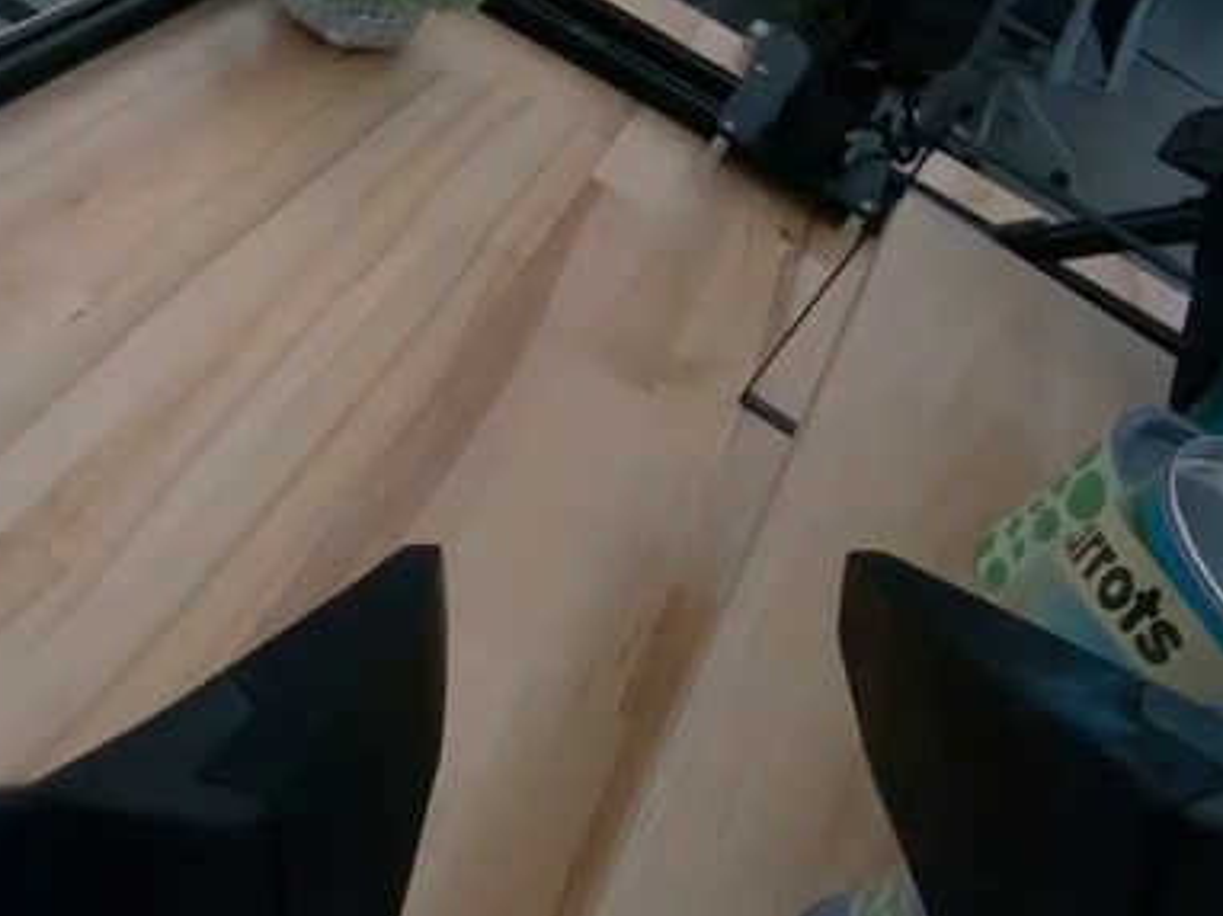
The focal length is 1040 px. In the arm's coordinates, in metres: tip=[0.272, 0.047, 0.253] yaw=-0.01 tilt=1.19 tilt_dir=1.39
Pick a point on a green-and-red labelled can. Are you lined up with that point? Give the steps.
Green-and-red labelled can: at (1144, 437)
Going straight down, the gripper lands: below the image
Error right in the image ≈ 0.179 m
Error up in the image ≈ 0.137 m
Image right, in the arm's axes = (cos(yaw), sin(yaw)) = (cos(-0.01), sin(-0.01)) = (1.000, -0.010)
Image up, in the arm's axes = (-sin(yaw), cos(yaw)) = (0.010, 1.000)
Move = error right × image right + error up × image up = 0.179 × (1.000, -0.010) + 0.137 × (0.010, 1.000) = (0.180, 0.135) m
New position = tip + move = (0.272, 0.047) + (0.180, 0.135) = (0.452, 0.182) m
Length of the move = √(0.180² + 0.135²) = 0.225 m
Lined up (within 0.02 m)? 0.225 ≥ 0.02, so no
